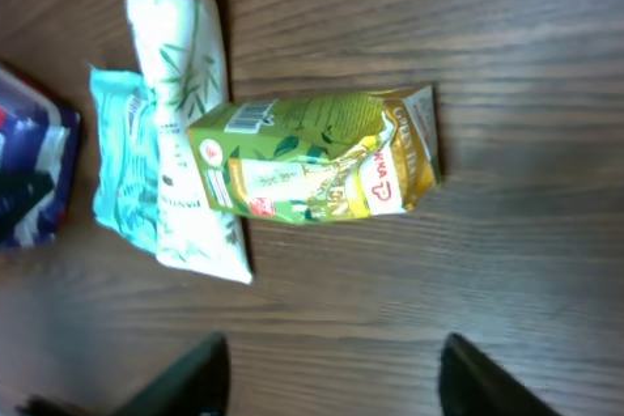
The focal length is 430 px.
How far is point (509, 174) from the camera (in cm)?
21.1
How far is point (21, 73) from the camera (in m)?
0.364
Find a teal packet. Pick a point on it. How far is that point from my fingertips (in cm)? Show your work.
Where the fingertips would meet: at (331, 356), depth ≈ 9.5 cm
Teal packet: at (124, 204), depth ≈ 30.4 cm
Ahead = object depth - fingertip depth = 30.4 - 9.5 = 20.9 cm
Right of the fingertips ≈ -14.9 cm
Down from the fingertips ≈ -3.2 cm
Straight-line distance = sqrt(ahead^2 + right^2 + down^2) = sqrt(20.9^2 + (-14.9)^2 + (-3.2)^2) = 25.9 cm
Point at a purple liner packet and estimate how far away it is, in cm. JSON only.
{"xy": [3, 130], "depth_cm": 29.7}
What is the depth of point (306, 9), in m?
0.234
